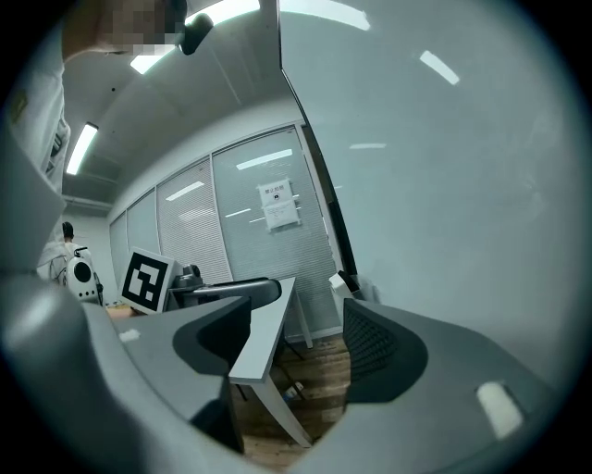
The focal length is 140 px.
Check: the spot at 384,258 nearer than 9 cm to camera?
nope
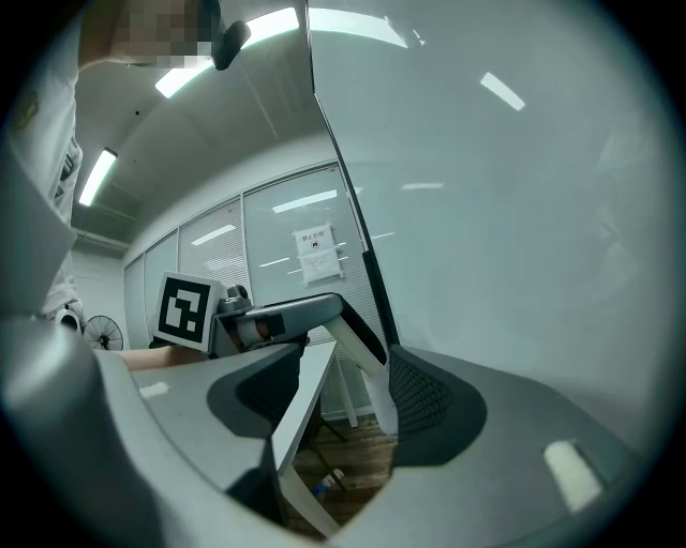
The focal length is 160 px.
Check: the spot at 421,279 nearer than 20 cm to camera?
yep
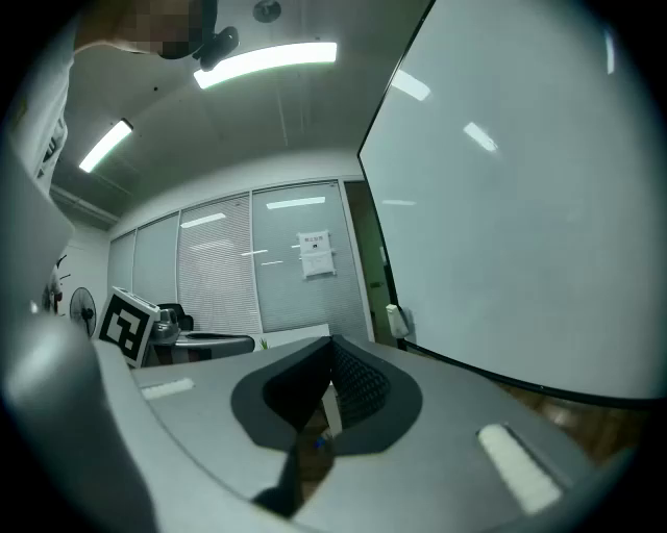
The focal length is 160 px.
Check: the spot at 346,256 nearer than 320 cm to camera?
yep
